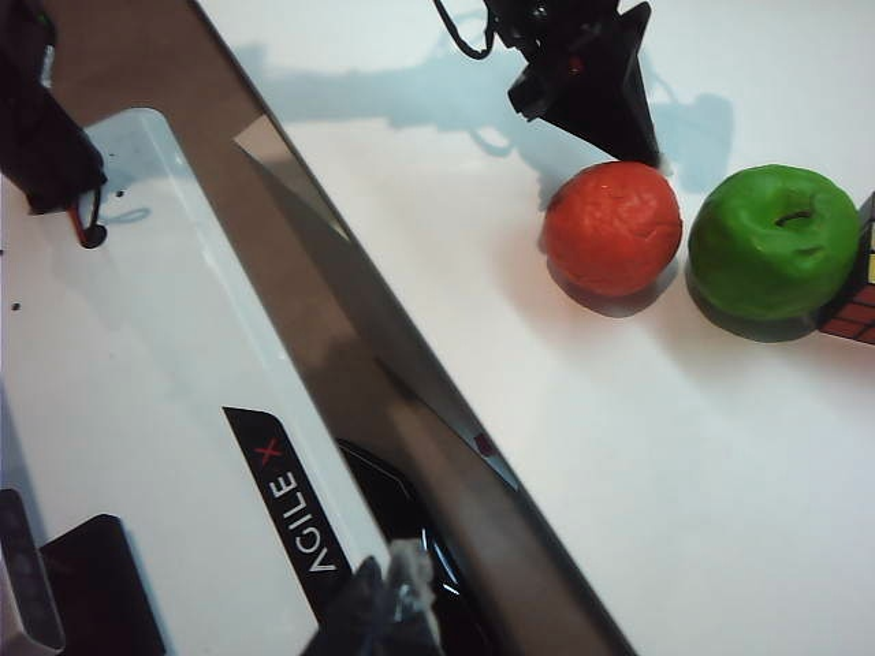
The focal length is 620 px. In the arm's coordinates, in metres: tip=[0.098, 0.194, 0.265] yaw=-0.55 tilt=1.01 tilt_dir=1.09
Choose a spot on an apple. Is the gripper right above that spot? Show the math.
Apple: pixel (775, 231)
Where the gripper would land: (508, 625)
Gap right in the picture ≈ 0.147 m
Gap up in the picture ≈ 0.169 m
Picture right, in the arm's axes = (cos(yaw), sin(yaw)) = (cos(-0.55), sin(-0.55)) = (0.853, -0.523)
Picture up, in the arm's axes = (-sin(yaw), cos(yaw)) = (0.523, 0.853)
Move = gap right × picture right + gap up × picture up = 0.147 × (0.853, -0.523) + 0.169 × (0.523, 0.853) = (0.214, 0.067) m
Target = tip + move = (0.098, 0.194) + (0.214, 0.067) = (0.312, 0.261) m
Length of the move = √(0.214² + 0.067²) = 0.224 m
Lined up (within 0.02 m)? 0.224 ≥ 0.02, so no
